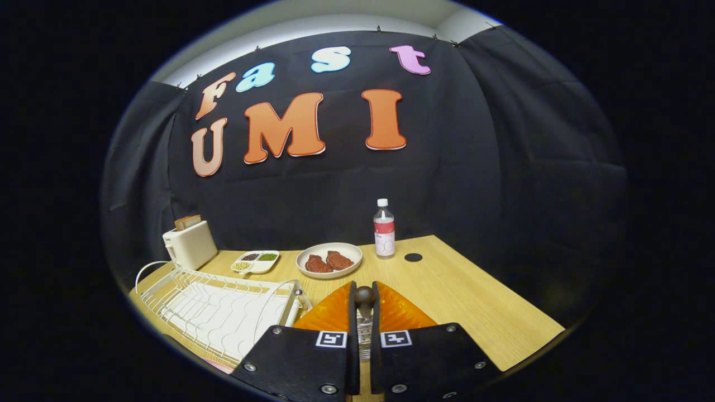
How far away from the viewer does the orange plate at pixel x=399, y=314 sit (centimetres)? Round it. 9
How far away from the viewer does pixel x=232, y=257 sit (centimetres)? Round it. 54
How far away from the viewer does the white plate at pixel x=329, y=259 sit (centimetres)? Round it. 49
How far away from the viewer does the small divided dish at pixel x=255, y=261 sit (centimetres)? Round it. 49
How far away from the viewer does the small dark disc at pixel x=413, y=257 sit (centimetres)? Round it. 48
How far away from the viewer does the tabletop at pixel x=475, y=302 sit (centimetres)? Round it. 24
